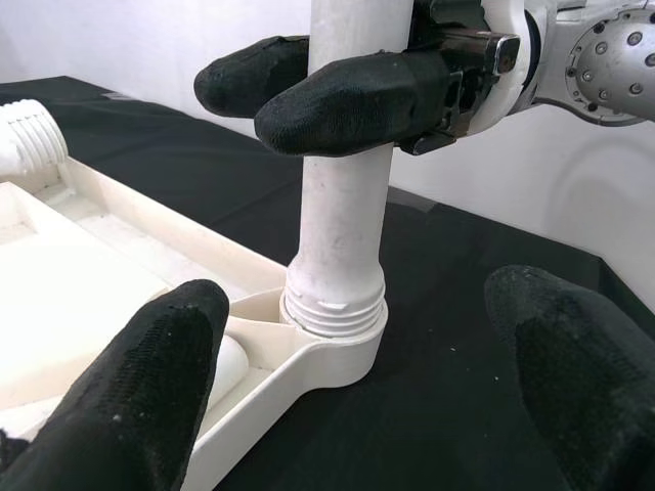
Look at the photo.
**Question:** Need depth of the point at 605,242 from the camera.
**Answer:** 37.8 centimetres.

**Question:** I want the one farther from the camera, the point at 527,316 or the point at 46,215.
**Answer:** The point at 46,215.

**Question:** How much distance separates the camera from the point at 89,197?
**Answer:** 39.0 centimetres.

**Question:** Quick one: depth of the point at 339,141?
**Answer:** 12.4 centimetres.

**Question:** Checking: how far is the point at 46,215 from the point at 89,197?
**Answer:** 7.7 centimetres.

